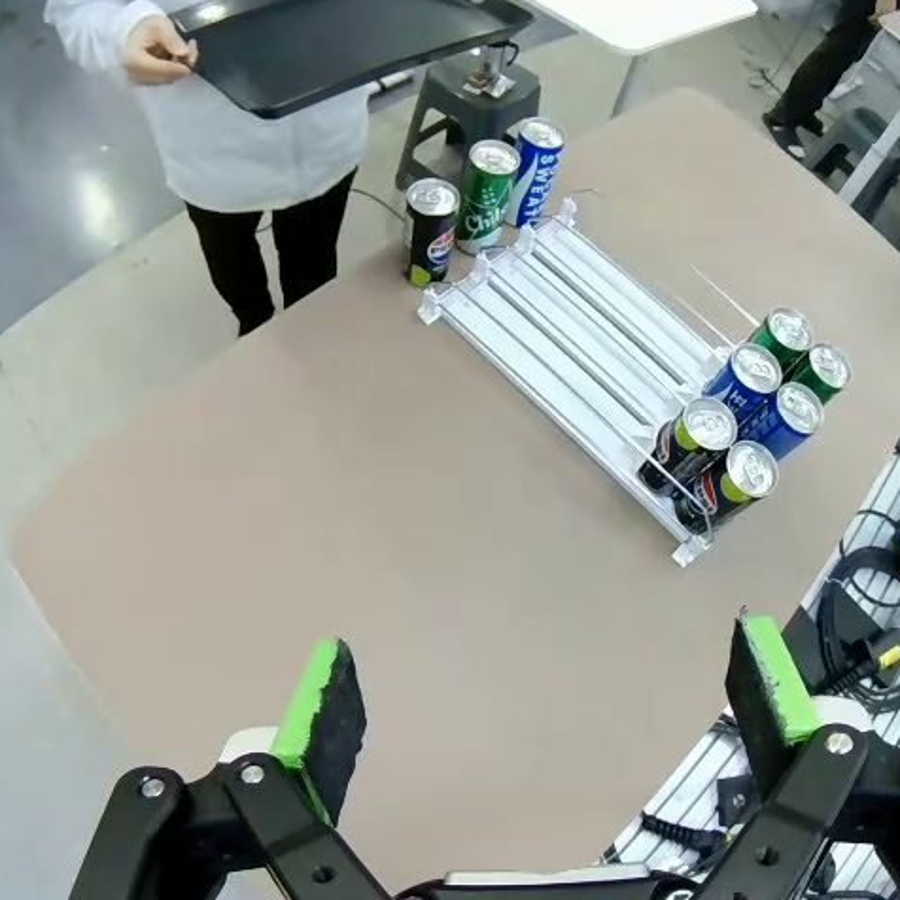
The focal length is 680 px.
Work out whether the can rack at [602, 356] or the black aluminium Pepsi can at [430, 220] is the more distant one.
can rack
